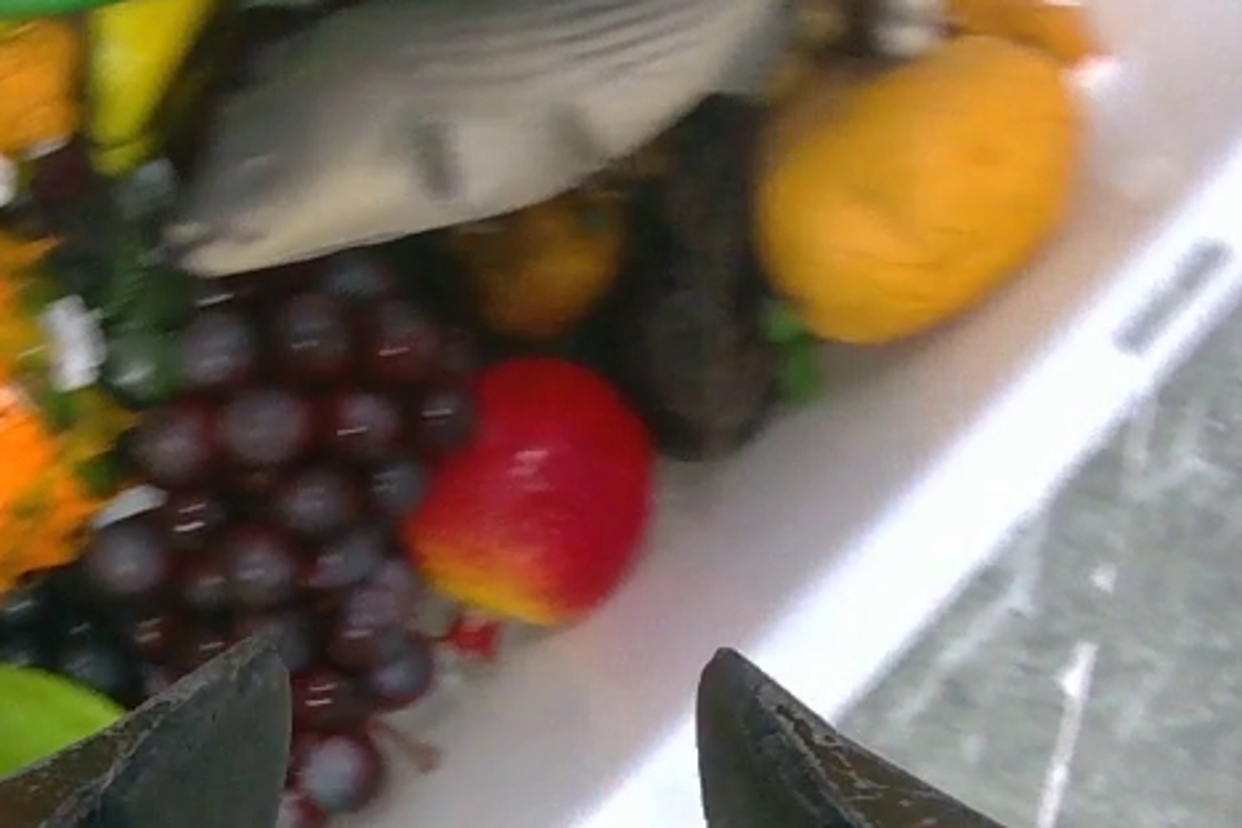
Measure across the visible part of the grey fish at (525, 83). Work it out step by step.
Real span ≈ 14.8 cm
Opposite edges: (204, 164), (784, 19)
Span in pixels = √((784 − 204)² + (164 − 19)²) = 598 px
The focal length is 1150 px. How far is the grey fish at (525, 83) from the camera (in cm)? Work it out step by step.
Depth = focal length × real span ÷ span in pixels = 1150 × 14.8 ÷ 598 = 28.5 cm
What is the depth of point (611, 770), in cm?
22.5
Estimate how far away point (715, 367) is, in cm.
30.7
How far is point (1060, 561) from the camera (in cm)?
41.2
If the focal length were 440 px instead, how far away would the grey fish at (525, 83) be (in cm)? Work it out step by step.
Depth = focal length × real span ÷ span in pixels = 440 × 14.8 ÷ 598 = 10.9 cm
